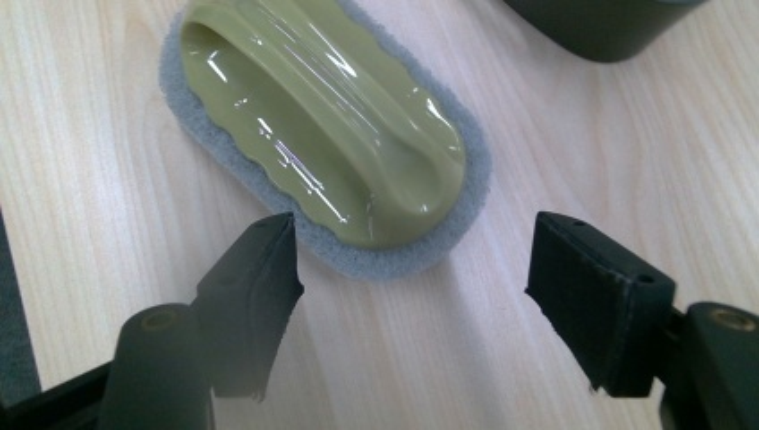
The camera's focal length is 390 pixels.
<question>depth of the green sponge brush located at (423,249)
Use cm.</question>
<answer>14.2</answer>
